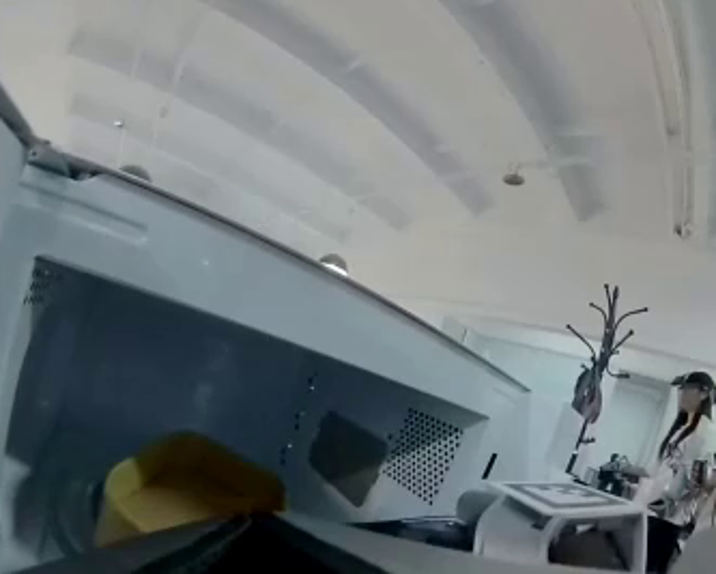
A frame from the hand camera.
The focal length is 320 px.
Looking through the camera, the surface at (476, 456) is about 0.23 m away.
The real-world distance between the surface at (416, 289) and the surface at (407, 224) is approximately 1.19 m.
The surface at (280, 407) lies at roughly 0.40 m from the camera.
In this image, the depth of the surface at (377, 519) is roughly 0.25 m.
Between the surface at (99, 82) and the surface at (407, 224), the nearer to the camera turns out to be the surface at (99, 82).
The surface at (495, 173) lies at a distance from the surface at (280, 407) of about 4.50 m.
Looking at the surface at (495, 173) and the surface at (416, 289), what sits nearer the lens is the surface at (495, 173).
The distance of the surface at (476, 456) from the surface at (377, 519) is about 0.11 m.
